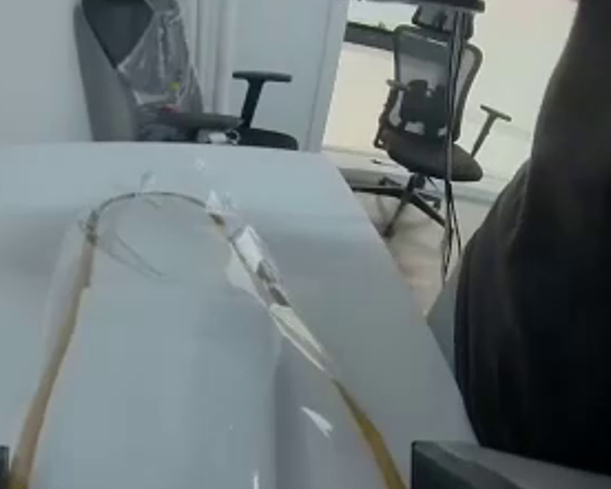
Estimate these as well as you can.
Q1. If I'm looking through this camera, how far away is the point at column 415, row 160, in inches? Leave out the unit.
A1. 64.6

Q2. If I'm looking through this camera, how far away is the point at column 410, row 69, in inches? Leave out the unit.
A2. 73.7

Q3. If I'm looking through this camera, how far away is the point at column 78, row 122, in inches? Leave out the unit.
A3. 36.3

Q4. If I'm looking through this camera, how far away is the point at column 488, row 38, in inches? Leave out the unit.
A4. 99.9

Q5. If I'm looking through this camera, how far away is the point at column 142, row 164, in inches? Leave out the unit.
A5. 13.3

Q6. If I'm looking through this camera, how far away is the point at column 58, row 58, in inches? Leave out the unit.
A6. 28.8

